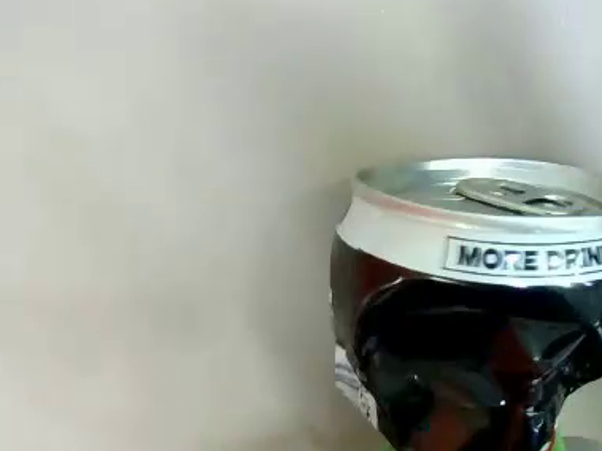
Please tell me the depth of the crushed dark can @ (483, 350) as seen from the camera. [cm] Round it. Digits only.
8
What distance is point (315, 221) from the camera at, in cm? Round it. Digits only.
14
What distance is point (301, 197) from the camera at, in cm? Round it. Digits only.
14
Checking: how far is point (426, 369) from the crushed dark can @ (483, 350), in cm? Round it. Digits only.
1
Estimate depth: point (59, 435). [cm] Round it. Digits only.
18
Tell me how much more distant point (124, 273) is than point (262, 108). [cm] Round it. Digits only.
2
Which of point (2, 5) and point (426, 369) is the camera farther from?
point (2, 5)
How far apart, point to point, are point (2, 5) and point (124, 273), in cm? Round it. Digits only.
8
